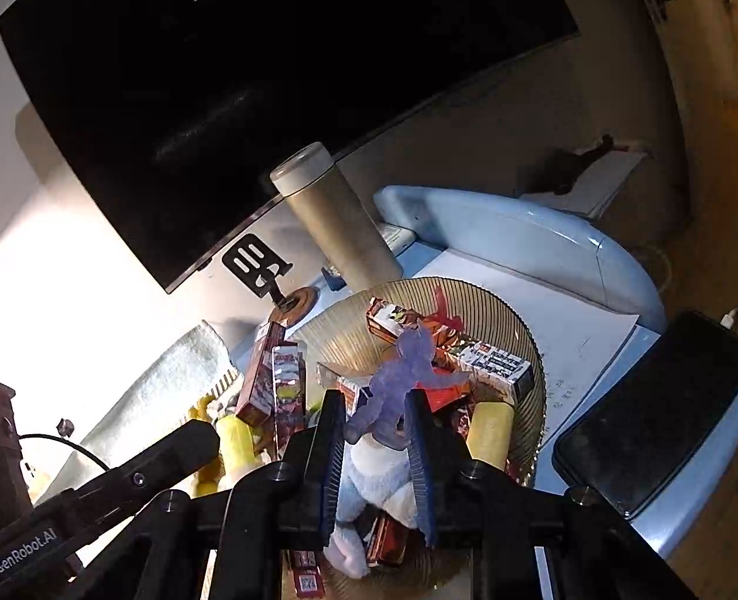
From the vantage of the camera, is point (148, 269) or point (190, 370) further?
point (190, 370)

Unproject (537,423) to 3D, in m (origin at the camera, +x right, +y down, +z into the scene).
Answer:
(0.084, 0.061, 0.159)

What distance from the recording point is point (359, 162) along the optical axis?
22.78 inches

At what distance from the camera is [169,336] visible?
52.9cm

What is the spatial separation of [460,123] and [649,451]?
64.5 centimetres

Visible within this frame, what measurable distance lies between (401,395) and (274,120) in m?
0.398

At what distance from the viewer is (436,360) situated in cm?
22.8

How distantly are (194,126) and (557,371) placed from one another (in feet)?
1.505

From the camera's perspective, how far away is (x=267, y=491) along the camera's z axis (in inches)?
2.72

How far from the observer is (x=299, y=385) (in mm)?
239

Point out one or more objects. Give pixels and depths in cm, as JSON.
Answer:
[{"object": "black phone", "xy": [654, 409], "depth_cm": 17.0}, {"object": "round ribbed gold bowl", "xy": [490, 304], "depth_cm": 24.4}]

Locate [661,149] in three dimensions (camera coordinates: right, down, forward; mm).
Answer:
(1185, -619, 1008)

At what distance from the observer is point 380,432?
0.122 metres

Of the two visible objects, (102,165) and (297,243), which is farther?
(297,243)

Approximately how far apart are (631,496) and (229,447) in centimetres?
26.0

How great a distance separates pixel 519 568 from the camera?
0.047 metres

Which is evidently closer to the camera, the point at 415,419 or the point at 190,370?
the point at 415,419

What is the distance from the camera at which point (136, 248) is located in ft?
1.251
